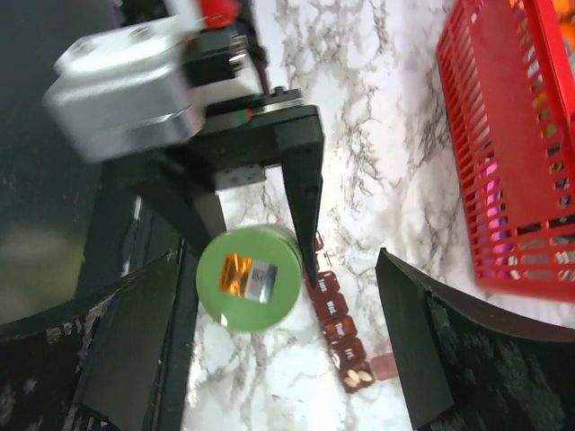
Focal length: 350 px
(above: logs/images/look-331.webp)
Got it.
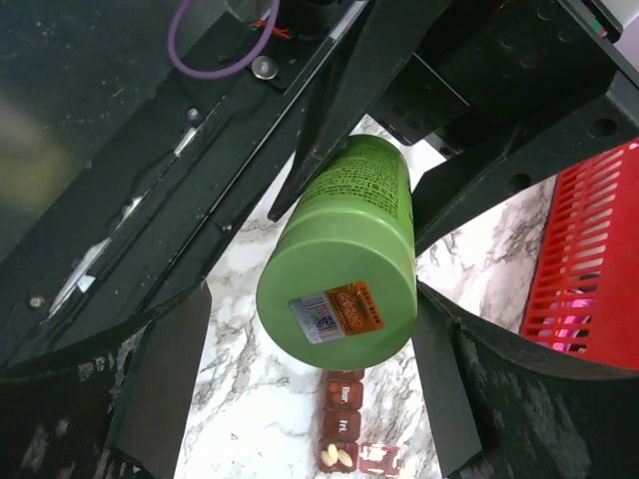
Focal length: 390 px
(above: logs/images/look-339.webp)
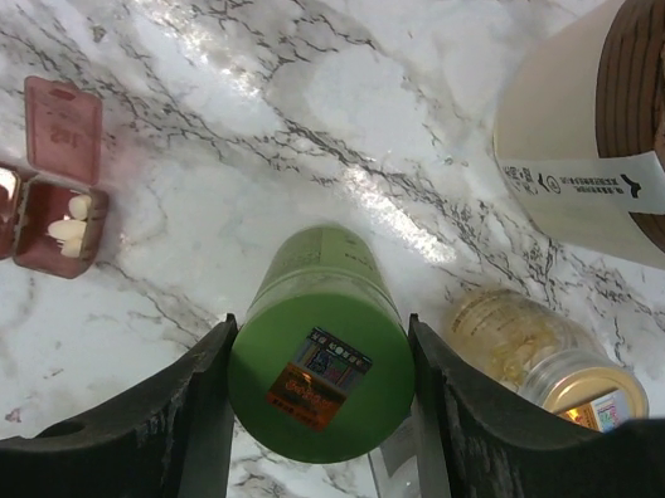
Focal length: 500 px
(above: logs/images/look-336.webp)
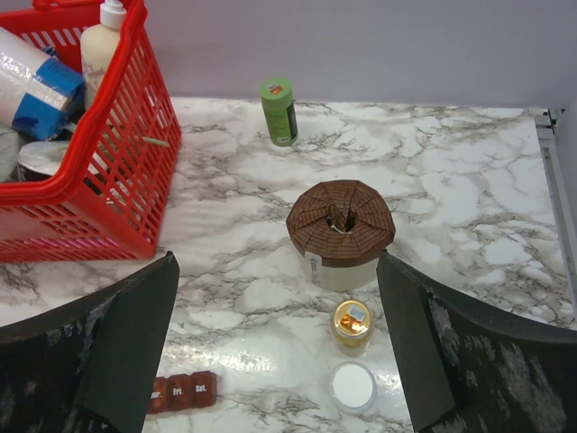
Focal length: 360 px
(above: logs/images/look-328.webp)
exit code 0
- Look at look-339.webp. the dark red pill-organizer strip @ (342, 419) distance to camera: 38.2 cm
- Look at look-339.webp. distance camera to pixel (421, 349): 12.7 cm
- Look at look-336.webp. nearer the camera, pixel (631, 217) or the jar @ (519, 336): pixel (631, 217)
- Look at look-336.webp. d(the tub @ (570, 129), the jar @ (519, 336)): 7.9 cm
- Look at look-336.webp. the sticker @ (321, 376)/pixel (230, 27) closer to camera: the sticker @ (321, 376)
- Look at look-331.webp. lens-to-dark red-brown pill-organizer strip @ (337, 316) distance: 43.1 cm
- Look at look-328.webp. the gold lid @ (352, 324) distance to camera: 36.3 cm
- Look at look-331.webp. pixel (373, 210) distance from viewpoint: 48.8 cm
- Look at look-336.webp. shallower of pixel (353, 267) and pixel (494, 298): pixel (353, 267)
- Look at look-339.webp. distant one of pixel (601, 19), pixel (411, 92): pixel (411, 92)
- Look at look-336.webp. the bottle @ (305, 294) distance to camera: 12.2 cm
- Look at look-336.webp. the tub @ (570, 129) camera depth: 16.6 cm
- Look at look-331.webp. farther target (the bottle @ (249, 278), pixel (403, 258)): pixel (403, 258)
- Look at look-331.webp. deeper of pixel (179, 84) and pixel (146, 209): pixel (146, 209)
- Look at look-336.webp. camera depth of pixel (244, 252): 23.5 cm
